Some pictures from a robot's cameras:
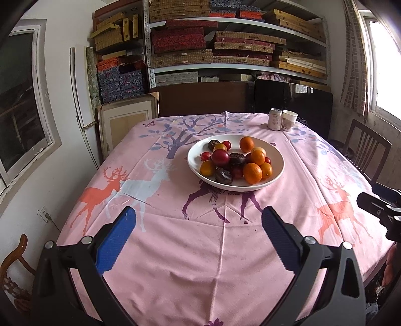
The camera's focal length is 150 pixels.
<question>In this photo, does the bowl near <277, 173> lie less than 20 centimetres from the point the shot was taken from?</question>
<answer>nope</answer>
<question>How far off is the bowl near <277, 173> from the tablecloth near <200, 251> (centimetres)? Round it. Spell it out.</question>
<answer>twenty-four centimetres</answer>
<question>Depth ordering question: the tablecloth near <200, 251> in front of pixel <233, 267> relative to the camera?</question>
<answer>nope</answer>
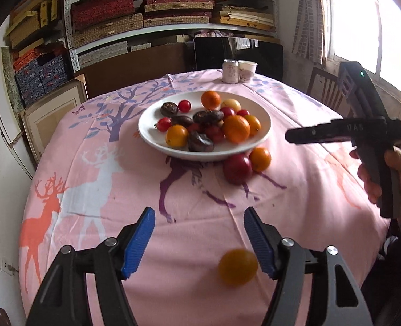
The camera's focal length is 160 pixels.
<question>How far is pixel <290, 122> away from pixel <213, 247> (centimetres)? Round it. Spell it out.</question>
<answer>thirty-four centimetres</answer>
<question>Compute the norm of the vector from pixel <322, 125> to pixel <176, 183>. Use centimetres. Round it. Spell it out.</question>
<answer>twenty centimetres</answer>
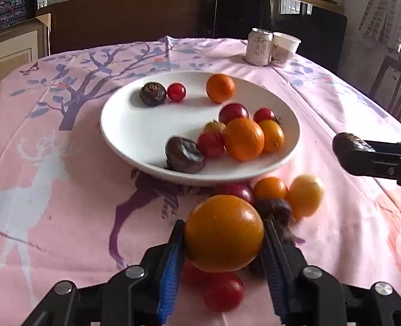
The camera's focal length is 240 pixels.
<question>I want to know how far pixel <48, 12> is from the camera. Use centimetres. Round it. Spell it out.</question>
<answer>eighty-six centimetres</answer>
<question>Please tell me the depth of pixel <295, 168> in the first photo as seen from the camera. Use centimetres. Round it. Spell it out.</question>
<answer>thirty-eight centimetres</answer>
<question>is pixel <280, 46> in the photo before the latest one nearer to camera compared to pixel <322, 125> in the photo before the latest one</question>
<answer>nope</answer>
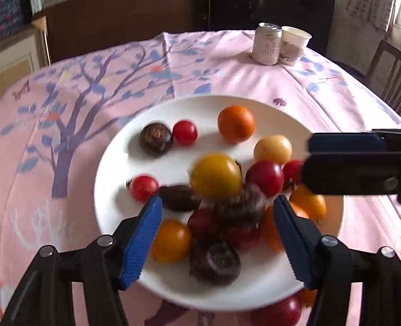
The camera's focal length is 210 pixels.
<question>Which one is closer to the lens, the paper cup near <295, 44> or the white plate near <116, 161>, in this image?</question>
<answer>the white plate</answer>
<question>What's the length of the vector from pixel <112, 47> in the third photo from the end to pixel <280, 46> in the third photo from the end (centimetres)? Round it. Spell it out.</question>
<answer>one hundred fifty-three centimetres</answer>
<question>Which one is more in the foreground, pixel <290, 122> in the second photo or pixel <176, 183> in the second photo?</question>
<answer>pixel <176, 183> in the second photo</answer>
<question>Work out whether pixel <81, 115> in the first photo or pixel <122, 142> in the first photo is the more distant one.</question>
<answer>pixel <81, 115> in the first photo</answer>
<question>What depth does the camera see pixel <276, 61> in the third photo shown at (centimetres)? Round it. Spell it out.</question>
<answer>fifty-seven centimetres</answer>
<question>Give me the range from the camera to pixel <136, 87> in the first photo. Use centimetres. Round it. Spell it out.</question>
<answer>one hundred twenty-nine centimetres</answer>
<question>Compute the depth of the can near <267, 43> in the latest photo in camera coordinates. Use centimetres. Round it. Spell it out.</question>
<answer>forty centimetres</answer>
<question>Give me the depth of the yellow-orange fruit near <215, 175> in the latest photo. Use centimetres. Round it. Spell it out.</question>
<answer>sixteen centimetres</answer>
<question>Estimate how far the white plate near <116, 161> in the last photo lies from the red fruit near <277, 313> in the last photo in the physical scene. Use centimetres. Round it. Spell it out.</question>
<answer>twenty-one centimetres</answer>
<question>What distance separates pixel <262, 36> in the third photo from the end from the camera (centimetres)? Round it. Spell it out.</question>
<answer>one hundred twenty-two centimetres</answer>
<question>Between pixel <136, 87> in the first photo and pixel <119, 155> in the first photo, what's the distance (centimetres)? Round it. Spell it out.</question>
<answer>one hundred fourteen centimetres</answer>
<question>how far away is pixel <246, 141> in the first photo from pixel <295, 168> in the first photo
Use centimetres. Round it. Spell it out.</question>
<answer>seventeen centimetres</answer>
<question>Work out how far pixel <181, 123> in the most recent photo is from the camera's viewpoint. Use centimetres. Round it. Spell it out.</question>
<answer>twenty-five centimetres</answer>
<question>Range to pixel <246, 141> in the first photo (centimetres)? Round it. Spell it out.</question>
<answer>forty-three centimetres</answer>
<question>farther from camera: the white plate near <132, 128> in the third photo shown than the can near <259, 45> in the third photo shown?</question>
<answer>nope</answer>
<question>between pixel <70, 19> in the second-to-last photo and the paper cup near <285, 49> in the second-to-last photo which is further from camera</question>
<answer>pixel <70, 19> in the second-to-last photo</answer>
